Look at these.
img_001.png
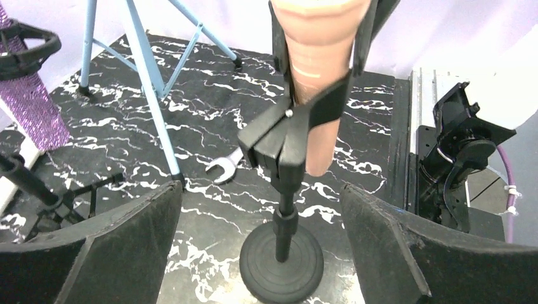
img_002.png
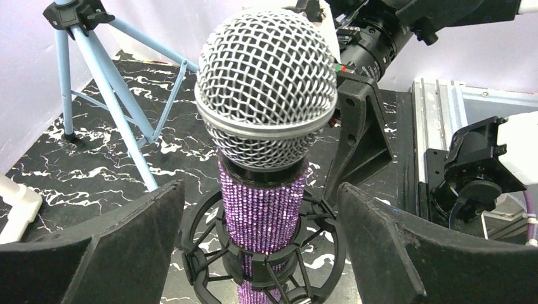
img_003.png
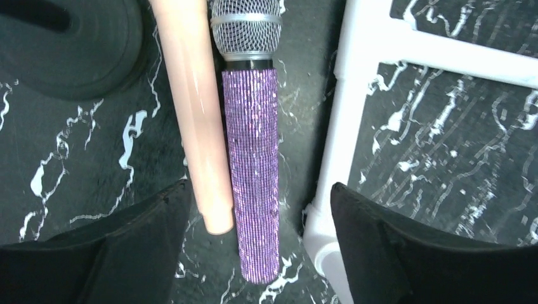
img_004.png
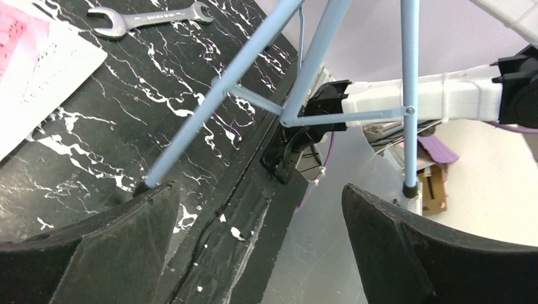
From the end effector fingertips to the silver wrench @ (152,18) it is 15.8 inches.
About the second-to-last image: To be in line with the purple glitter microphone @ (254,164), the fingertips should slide 0.2 inches to the left.
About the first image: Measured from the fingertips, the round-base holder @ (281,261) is 9.3 inches away.
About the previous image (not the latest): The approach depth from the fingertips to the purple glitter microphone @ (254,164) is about 1.9 inches.
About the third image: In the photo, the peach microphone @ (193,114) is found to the left of the gripper.
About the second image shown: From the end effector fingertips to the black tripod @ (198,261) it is 2.2 inches.
